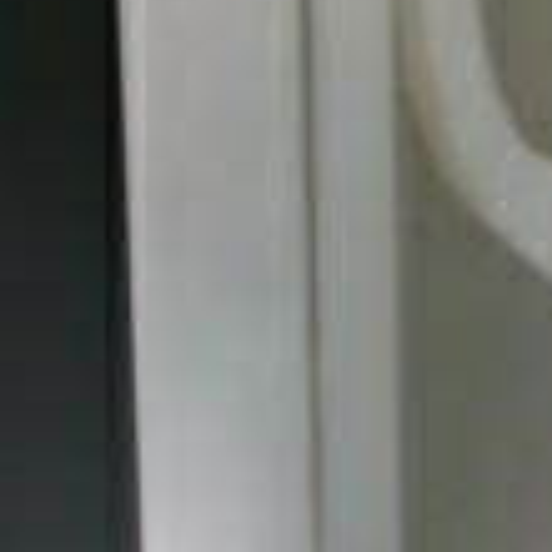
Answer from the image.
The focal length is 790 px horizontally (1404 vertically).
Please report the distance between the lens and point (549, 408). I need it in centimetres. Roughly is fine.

Close to 8 cm.

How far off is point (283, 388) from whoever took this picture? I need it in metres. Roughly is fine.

About 0.08 m from the camera.

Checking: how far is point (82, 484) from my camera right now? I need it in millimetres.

About 126 mm from the camera.

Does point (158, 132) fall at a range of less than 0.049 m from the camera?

no

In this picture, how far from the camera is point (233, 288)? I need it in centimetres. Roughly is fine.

About 9 cm from the camera.

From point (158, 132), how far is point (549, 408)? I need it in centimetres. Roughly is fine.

5 cm

